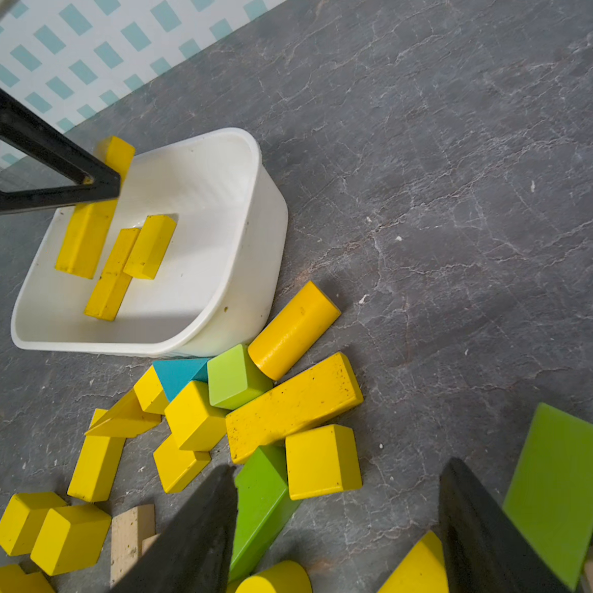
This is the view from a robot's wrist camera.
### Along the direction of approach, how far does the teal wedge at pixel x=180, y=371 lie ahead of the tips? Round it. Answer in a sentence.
Looking down the gripper's axis, the fingertips are behind the teal wedge at pixel x=180, y=371 by 13 centimetres.

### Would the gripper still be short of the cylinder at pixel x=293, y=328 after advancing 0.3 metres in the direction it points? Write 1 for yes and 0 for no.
0

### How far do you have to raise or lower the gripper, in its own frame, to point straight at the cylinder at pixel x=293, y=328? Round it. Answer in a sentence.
The up/down move of the end effector in its own frame that lines it up with the cylinder at pixel x=293, y=328 is 3 centimetres down.

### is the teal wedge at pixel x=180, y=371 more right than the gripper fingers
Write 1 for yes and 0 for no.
0

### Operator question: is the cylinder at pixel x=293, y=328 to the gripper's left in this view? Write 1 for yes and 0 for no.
1

